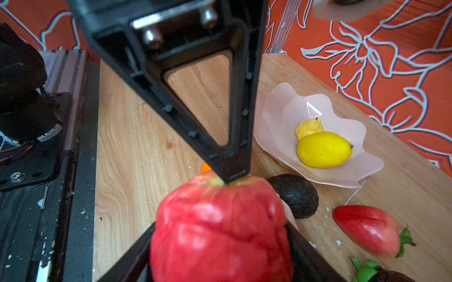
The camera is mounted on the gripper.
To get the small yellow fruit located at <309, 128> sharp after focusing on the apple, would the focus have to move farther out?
yes
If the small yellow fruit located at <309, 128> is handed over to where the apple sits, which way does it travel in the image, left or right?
left
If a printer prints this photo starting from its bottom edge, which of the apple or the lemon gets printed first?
the apple
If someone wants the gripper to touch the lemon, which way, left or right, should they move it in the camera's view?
right
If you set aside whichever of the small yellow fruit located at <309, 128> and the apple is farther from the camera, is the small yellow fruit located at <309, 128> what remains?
no
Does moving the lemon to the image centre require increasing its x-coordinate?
no
